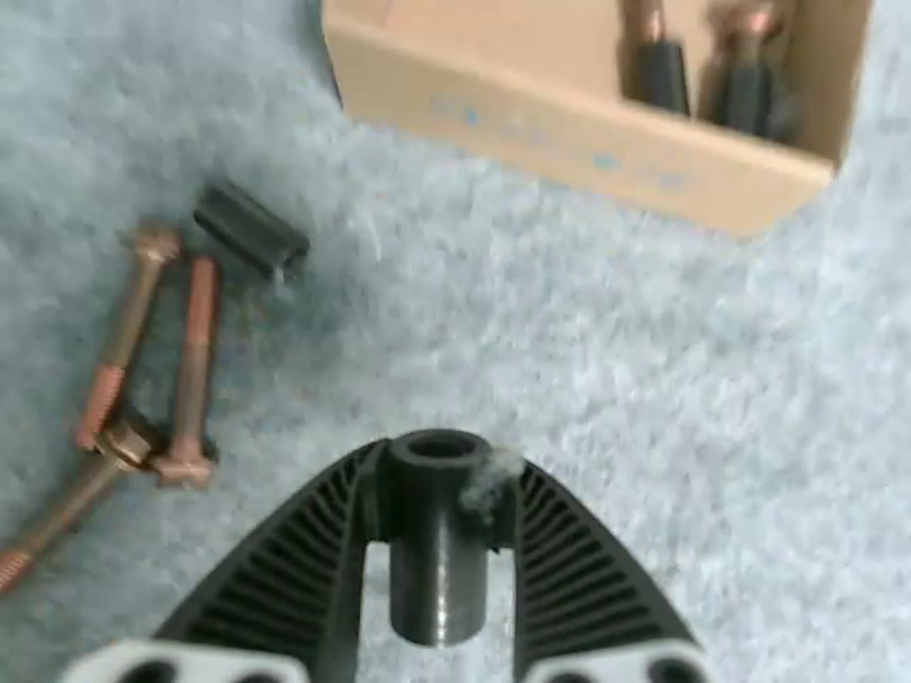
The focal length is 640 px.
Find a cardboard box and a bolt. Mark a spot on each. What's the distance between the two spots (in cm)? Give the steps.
Cardboard box: pixel (520, 81), depth ≈ 18.2 cm
Bolt: pixel (157, 248), depth ≈ 20.7 cm
Offset in the image plane ≈ 12.3 cm
Depth offset = 20.7 − 18.2 = 2.5 cm
Total distance = √(offset in the image plane² + depth offset²) = √(12.3² + 2.5²) = 12.6 cm
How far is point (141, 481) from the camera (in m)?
0.203
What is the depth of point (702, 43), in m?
0.244
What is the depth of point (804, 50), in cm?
23.2
